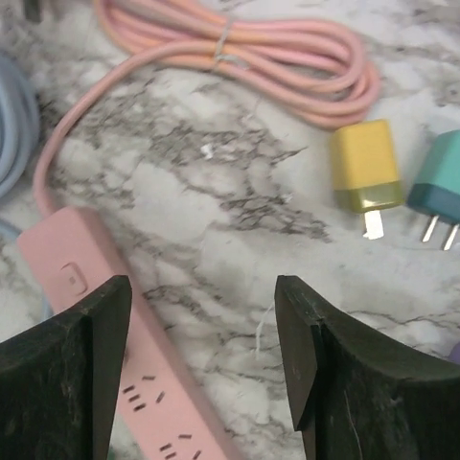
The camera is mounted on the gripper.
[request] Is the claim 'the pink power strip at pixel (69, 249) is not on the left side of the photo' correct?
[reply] No.
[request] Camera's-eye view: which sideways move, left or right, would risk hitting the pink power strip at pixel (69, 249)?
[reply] Left.
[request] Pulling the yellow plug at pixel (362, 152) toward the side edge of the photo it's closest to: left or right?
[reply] Right.
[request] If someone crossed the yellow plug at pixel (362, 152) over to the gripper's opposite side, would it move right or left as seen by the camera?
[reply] Left.
